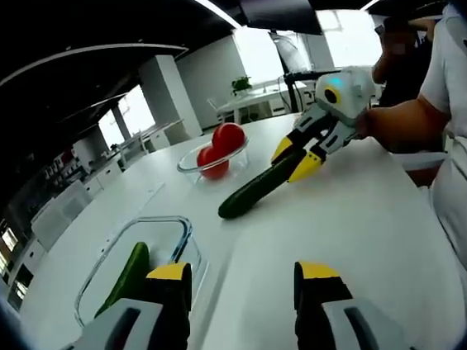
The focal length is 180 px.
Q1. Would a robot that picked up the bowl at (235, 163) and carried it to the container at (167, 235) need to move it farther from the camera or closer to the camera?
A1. Closer

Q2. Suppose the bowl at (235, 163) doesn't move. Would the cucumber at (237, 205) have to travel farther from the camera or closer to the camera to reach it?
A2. Farther

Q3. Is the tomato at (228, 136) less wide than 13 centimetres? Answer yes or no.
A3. Yes

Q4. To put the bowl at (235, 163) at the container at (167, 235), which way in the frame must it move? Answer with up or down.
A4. Down

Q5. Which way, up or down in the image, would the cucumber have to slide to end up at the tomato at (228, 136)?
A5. Up

